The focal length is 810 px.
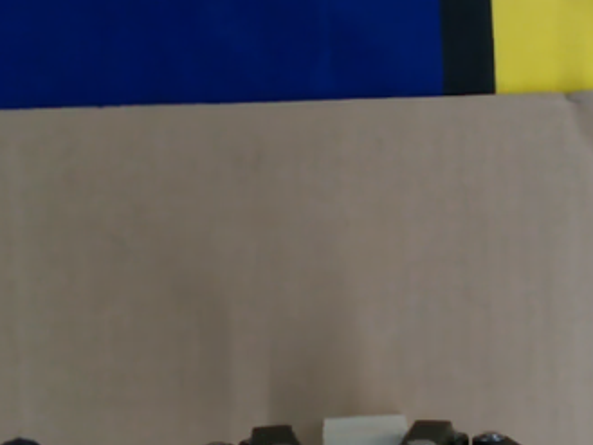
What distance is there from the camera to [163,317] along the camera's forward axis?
31.6cm

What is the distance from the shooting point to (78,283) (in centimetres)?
31.8

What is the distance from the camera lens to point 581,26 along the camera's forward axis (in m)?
0.312

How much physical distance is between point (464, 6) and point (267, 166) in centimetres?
9.9

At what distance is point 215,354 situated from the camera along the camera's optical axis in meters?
0.315

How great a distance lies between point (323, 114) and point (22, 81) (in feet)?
0.380

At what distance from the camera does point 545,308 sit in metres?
0.310

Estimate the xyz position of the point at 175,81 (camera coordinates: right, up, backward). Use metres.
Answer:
(-0.046, 0.054, -0.320)

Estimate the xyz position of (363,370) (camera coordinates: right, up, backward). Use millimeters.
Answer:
(26, -57, -313)

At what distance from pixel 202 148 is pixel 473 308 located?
0.398 ft

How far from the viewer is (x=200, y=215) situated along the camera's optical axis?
0.316 metres

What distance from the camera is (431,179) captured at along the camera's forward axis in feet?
1.024

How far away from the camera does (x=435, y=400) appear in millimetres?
312

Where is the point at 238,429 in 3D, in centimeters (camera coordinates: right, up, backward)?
(-2.2, -8.0, -31.5)

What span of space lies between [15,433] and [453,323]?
0.172 metres

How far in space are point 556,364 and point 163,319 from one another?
0.153 metres

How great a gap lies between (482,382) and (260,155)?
0.123m

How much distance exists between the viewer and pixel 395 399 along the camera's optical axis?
0.313 meters
